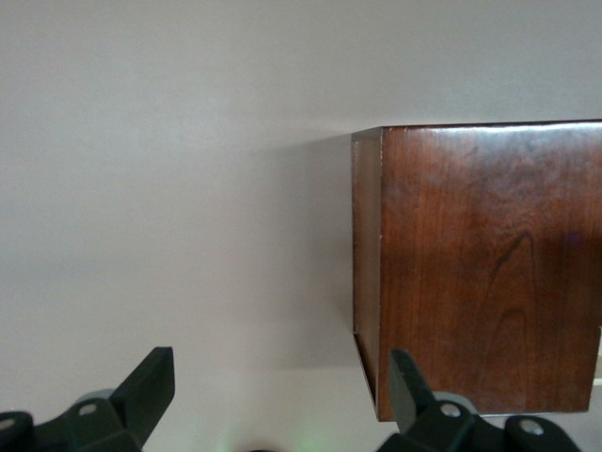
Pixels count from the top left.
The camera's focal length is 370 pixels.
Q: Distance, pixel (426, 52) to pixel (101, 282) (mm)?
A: Roughly 646 millimetres.
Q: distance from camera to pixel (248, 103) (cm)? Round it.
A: About 56 centimetres from the camera.
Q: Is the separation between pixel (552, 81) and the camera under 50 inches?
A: Yes
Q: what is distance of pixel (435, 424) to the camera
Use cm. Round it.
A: Around 10 centimetres.
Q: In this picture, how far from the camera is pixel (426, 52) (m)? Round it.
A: About 0.55 metres from the camera.
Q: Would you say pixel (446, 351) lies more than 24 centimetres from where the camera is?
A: Yes
